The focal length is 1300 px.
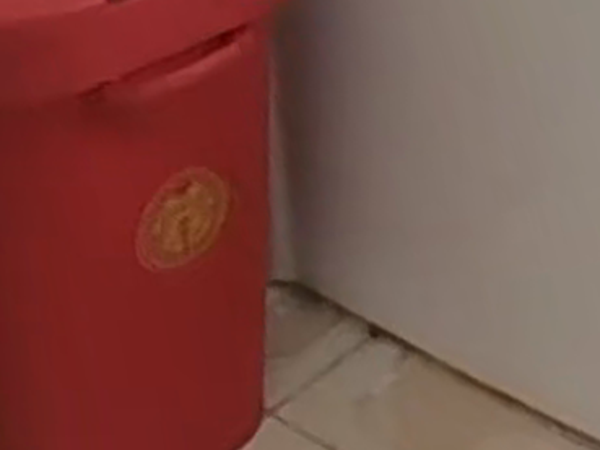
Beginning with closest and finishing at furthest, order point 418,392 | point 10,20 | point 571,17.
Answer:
1. point 10,20
2. point 571,17
3. point 418,392

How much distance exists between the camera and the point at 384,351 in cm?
83.4

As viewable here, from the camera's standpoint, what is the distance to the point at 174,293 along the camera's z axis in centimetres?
67.9

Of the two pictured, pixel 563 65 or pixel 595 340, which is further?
pixel 595 340

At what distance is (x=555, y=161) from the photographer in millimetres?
690

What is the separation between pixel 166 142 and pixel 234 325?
0.488 feet

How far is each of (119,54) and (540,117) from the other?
23.0cm

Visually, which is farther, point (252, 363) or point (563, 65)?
point (252, 363)

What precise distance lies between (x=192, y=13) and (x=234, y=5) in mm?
22

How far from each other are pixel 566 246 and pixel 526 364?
0.288 feet

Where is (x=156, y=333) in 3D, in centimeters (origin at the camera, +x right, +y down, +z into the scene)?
(-7.4, 5.6, 69.2)

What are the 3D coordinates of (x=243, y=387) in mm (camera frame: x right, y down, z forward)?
(-31, 91, 747)

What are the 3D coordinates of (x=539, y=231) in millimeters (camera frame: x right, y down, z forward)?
(134, 4, 722)

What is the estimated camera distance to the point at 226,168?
2.125ft

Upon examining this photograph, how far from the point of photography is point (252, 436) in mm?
767

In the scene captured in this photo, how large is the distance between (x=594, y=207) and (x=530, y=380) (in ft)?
0.42

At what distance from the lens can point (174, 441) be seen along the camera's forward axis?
74.3 cm

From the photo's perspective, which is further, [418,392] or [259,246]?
[418,392]

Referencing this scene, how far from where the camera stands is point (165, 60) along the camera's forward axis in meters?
0.57

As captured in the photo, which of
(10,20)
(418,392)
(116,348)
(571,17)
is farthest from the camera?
(418,392)

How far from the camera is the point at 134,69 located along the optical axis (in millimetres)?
568

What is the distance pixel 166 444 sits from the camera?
74.2cm

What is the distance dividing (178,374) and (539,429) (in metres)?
0.22
